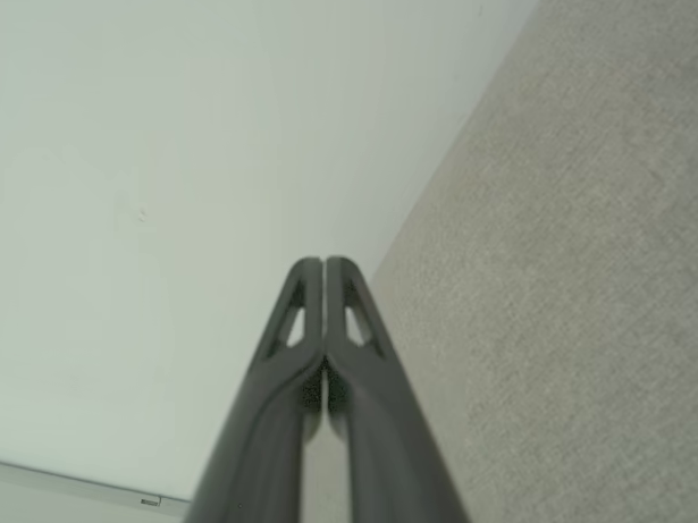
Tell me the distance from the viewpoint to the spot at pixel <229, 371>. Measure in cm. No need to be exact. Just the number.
86
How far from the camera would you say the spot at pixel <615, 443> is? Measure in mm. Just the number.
197
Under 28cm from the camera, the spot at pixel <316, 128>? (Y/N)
N.
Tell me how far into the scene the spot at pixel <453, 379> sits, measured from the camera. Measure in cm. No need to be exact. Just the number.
30
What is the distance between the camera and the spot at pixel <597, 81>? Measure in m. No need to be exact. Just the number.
0.26
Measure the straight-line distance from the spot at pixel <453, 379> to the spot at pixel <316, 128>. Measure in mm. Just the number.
401
